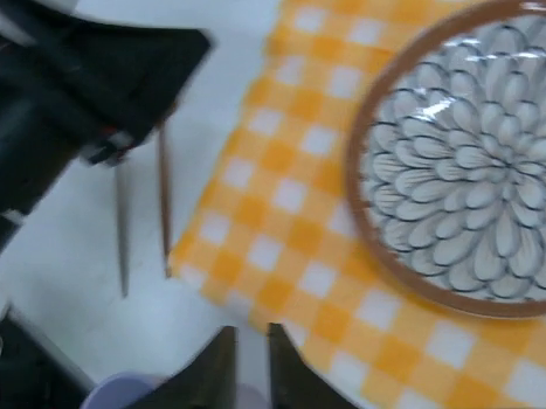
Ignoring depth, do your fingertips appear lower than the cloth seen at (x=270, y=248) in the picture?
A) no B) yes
B) yes
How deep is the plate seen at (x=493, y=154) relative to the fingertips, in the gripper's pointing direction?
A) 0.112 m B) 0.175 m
B) 0.175 m
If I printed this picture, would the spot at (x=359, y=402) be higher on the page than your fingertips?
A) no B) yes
A) no
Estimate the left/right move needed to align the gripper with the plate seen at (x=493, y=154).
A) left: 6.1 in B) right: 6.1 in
B) right: 6.1 in
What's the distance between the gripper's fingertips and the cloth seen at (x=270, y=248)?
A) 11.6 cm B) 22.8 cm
B) 22.8 cm
